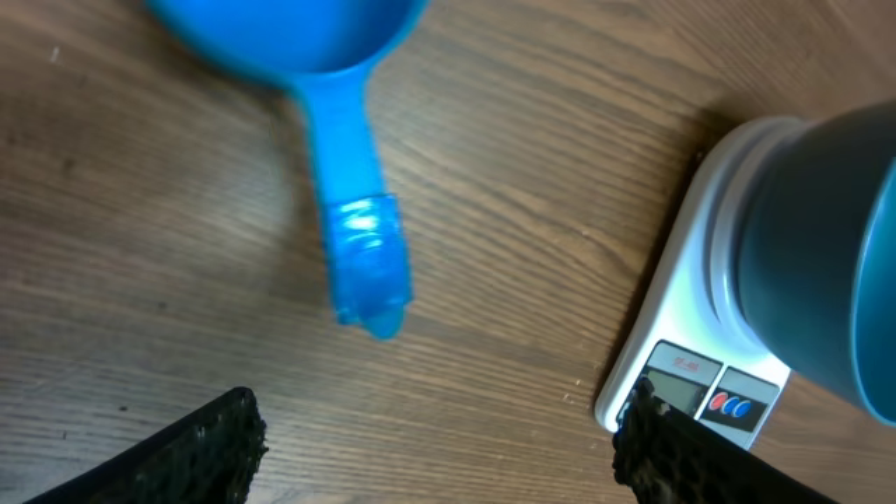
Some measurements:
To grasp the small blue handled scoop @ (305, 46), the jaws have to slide left.
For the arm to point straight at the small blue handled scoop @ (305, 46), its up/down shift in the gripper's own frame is 6.7 centimeters up.
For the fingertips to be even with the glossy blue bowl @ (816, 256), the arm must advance 10.3 centimeters.
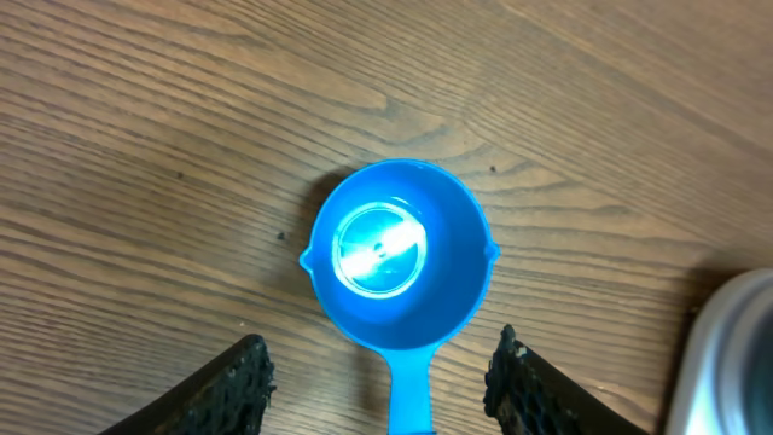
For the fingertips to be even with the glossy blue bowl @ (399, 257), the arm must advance 11.1 centimeters.
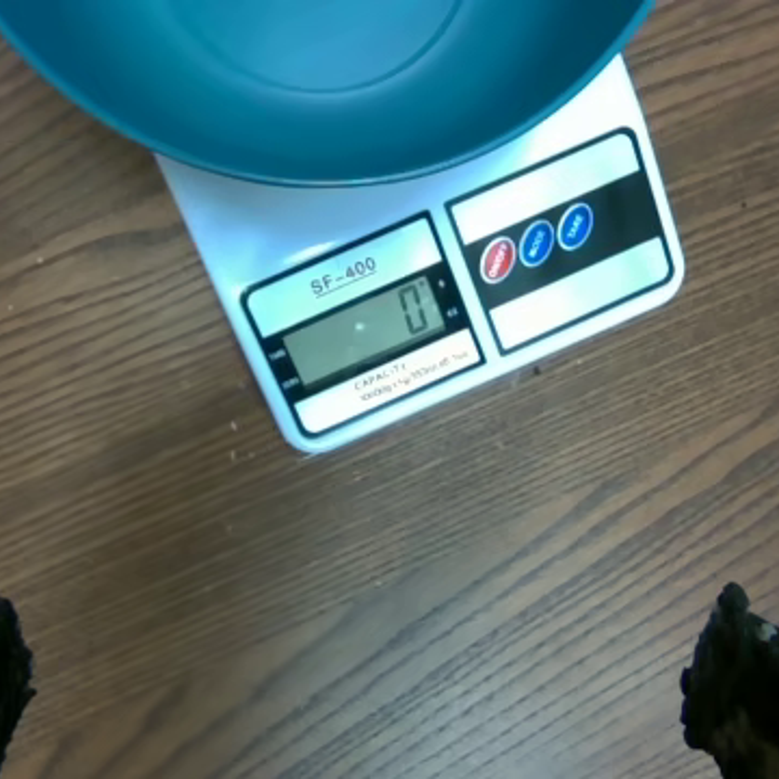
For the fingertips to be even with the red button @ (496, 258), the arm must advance 16.0 centimeters.
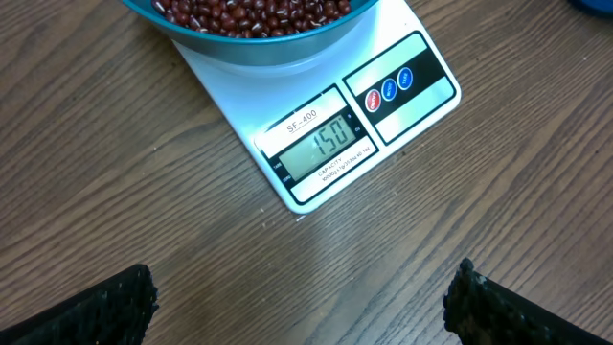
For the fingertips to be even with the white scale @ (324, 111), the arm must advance 13.7 centimeters.
